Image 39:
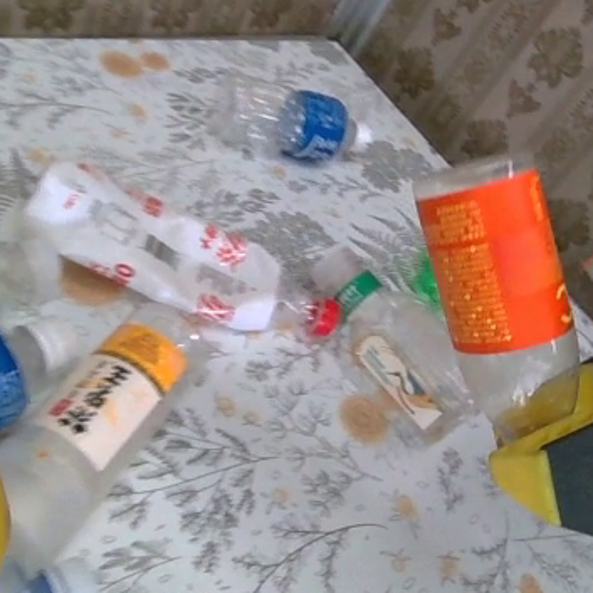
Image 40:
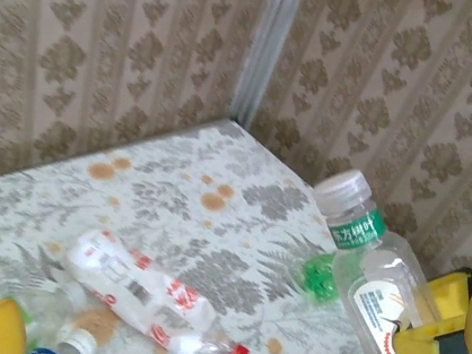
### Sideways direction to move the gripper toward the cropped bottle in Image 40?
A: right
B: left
A: right

